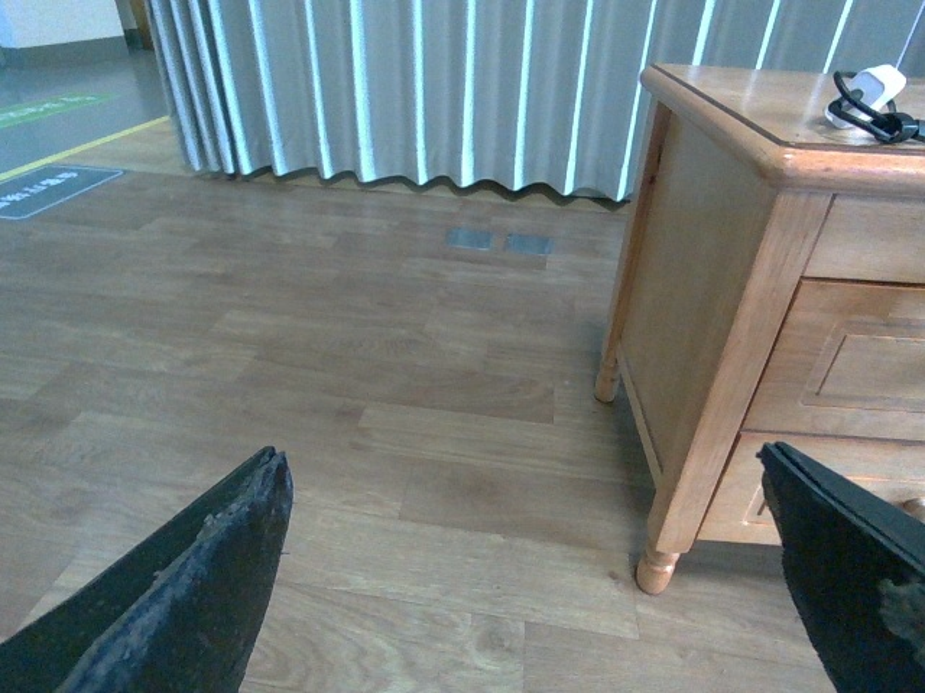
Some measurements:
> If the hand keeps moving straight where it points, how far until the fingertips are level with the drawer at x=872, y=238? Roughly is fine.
31cm forward.
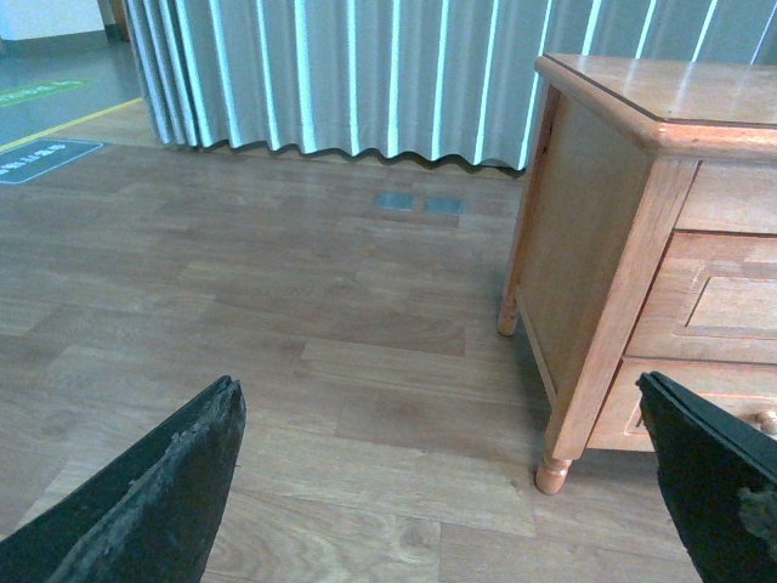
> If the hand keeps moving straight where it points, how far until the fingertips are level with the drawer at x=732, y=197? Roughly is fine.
31cm forward.
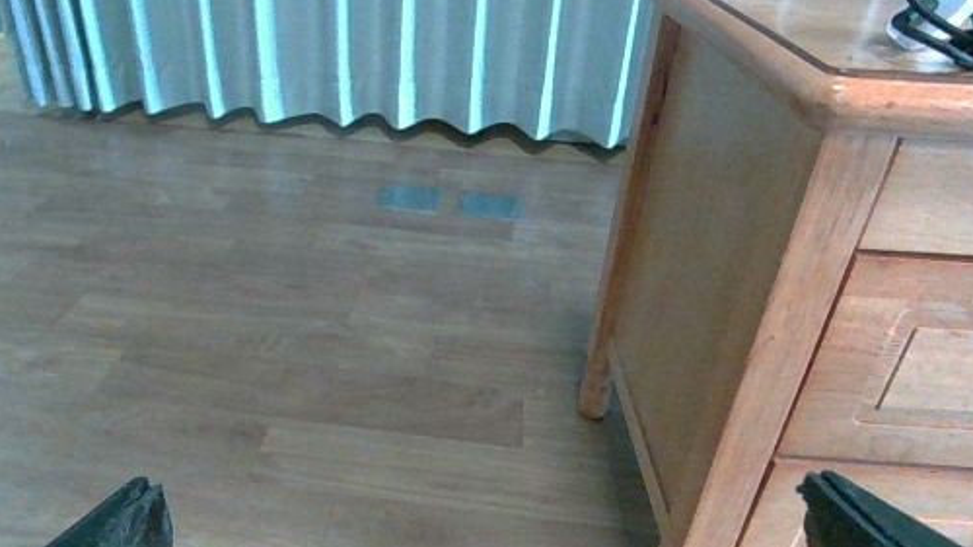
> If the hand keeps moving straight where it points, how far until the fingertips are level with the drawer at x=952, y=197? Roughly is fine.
31cm forward.
